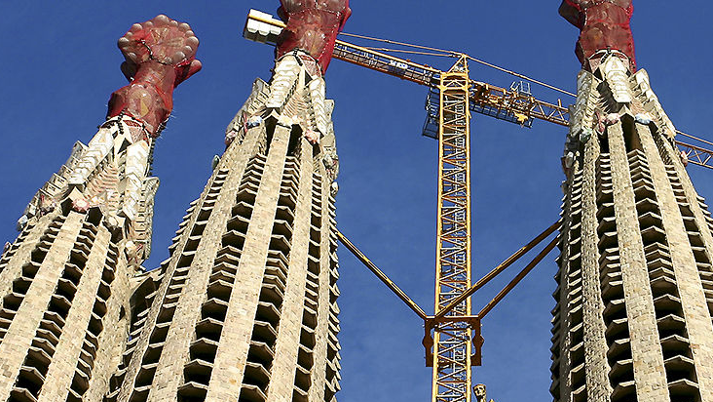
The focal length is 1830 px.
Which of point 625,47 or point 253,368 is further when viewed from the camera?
point 625,47

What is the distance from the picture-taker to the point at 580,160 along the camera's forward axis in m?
49.6

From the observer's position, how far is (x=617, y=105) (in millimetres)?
50418

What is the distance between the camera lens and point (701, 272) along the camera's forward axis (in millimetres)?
41978

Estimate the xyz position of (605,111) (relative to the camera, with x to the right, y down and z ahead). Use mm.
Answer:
(6907, -2478, 50649)

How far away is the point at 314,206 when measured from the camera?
159ft

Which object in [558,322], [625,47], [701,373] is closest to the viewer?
[701,373]

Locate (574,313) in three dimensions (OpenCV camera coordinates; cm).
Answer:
(498, 257, 4170)

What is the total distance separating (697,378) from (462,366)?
62.7 feet

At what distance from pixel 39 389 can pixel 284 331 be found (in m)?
5.58

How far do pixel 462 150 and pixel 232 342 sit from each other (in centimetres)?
2745

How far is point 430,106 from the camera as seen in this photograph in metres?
69.3

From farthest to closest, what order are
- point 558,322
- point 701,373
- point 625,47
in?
point 625,47, point 558,322, point 701,373

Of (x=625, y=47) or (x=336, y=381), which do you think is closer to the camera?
(x=336, y=381)

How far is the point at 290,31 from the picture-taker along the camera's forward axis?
58091 millimetres

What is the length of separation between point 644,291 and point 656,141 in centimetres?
984

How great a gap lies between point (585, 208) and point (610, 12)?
13.2 metres

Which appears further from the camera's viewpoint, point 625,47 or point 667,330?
point 625,47

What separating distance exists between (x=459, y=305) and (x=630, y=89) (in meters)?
9.70

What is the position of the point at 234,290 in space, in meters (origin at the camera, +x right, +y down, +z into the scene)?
(-2.76, 2.02, 41.60)

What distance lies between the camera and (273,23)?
6723 centimetres

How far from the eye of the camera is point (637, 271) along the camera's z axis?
41152mm

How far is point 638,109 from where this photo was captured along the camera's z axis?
50418 mm
